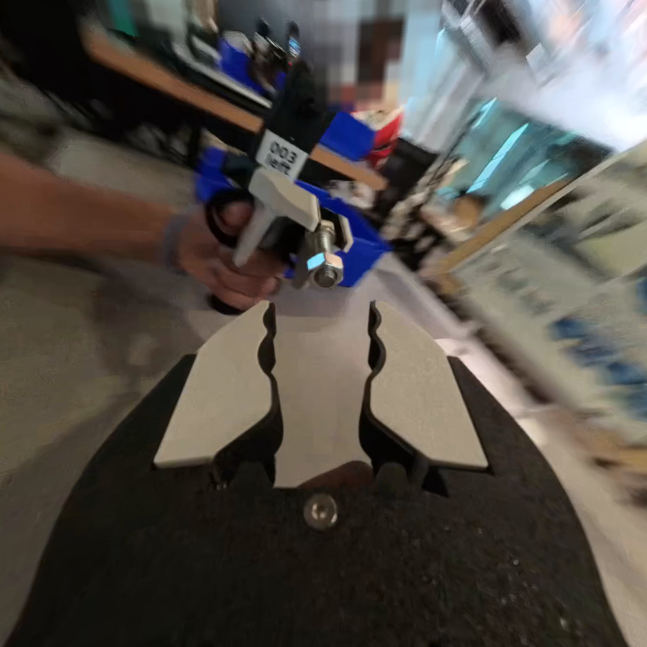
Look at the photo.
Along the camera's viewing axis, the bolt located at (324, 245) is 13.5 centimetres out.
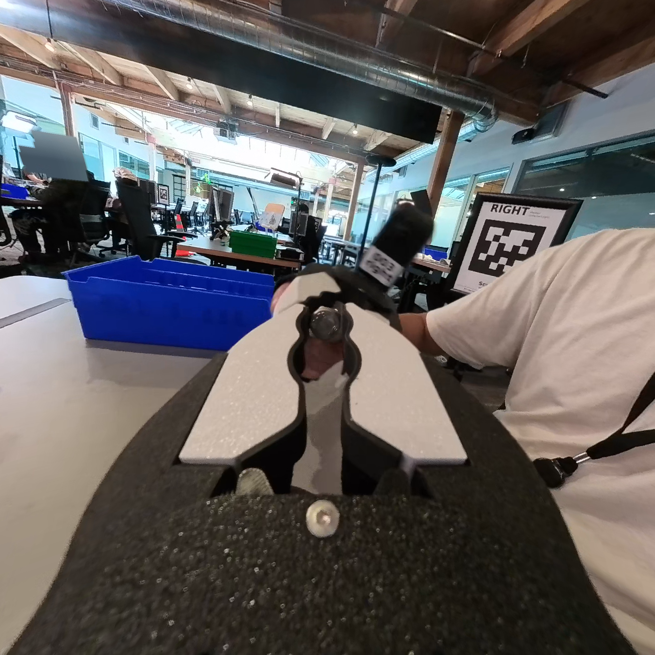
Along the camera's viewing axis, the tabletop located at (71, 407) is 29.0 centimetres out.
